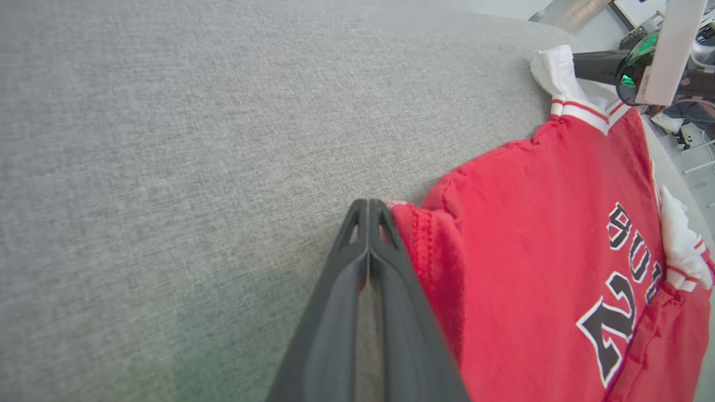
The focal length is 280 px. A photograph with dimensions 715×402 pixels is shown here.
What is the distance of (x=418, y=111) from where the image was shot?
0.580 ft

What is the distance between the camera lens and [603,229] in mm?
210

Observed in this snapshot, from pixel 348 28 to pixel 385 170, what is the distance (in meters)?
0.115

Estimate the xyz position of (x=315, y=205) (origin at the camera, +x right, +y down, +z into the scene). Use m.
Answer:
(-0.018, 0.002, 0.122)

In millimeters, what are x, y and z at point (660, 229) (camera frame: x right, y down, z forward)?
(316, 30, 274)

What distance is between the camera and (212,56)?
0.135m

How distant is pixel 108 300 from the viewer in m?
0.083

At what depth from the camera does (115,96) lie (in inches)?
4.26

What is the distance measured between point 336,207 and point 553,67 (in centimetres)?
27.0

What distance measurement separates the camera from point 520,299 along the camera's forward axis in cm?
14.5

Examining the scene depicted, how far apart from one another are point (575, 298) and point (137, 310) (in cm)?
21.8

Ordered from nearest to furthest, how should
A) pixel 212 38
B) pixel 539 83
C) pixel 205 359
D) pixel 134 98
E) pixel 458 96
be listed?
1. pixel 205 359
2. pixel 134 98
3. pixel 212 38
4. pixel 458 96
5. pixel 539 83

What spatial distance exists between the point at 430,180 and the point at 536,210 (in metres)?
0.081

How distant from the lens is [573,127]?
0.799 ft

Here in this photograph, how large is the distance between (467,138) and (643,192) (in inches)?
9.88

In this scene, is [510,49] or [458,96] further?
[510,49]

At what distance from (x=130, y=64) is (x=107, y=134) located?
1.49 inches

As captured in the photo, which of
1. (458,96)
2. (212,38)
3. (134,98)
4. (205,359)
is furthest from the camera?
(458,96)

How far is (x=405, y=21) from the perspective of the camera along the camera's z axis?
0.756 feet

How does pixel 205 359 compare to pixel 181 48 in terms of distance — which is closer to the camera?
pixel 205 359

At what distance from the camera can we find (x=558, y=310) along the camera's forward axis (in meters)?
0.155

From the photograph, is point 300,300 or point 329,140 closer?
point 300,300

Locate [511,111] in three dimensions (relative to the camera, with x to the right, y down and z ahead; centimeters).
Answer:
(12.7, -7.4, 22.6)
